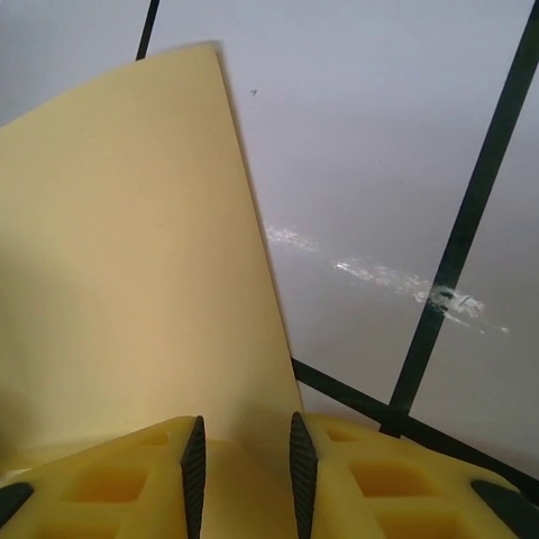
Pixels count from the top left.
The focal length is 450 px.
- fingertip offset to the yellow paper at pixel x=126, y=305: left by 3cm; up by 1cm; forward by 4cm
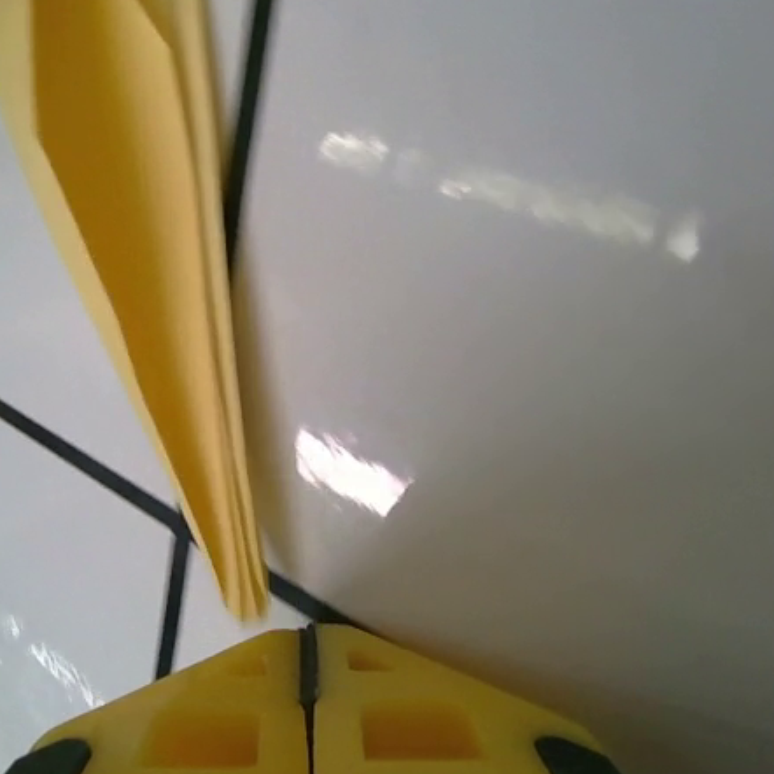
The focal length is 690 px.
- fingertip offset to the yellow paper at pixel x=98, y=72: left by 3cm; up by 7cm; forward by 2cm
